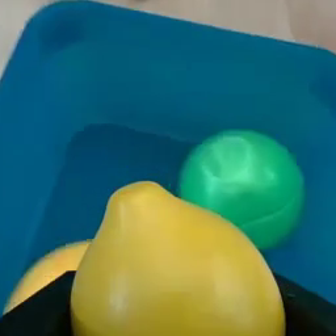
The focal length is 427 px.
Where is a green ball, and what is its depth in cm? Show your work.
Pixel: (241, 185)
Edge pixels: (196, 148), (299, 215)
Apparent size = √((299 - 196)² + (215 - 148)²) = 123 px
True size ≈ 4.8 cm
Depth = focal length × true size / apparent size = 427 × 4.8 / 123 = 16.7 cm
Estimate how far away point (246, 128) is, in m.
0.18
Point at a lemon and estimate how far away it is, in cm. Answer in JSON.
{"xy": [178, 314], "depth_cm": 7.0}
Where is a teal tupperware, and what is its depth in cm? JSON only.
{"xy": [317, 88], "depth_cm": 15.9}
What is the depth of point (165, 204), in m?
0.08
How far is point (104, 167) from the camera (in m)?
0.21
